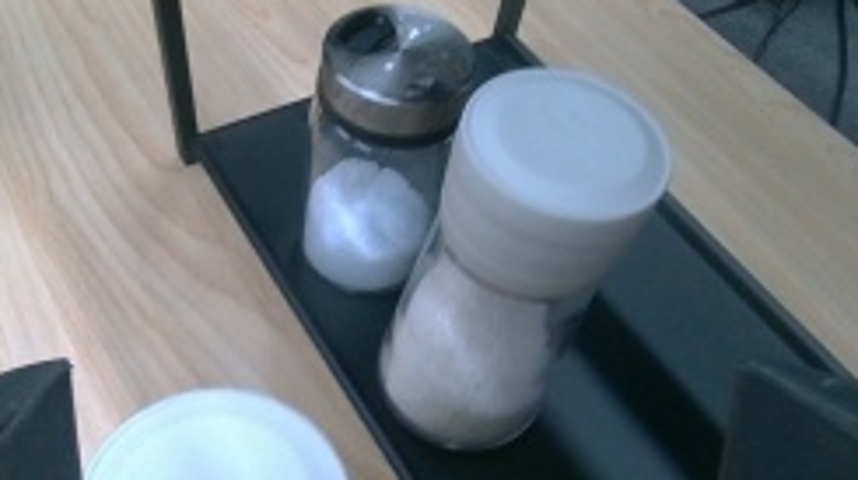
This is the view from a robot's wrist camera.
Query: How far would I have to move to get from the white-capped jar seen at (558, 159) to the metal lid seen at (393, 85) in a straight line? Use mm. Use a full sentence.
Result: The Euclidean distance from the white-capped jar seen at (558, 159) to the metal lid seen at (393, 85) measures 78 millimetres.
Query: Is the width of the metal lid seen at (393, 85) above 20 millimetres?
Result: Yep.
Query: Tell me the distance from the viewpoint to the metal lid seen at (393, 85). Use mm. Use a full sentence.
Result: In camera coordinates, the metal lid seen at (393, 85) has a depth of 250 millimetres.
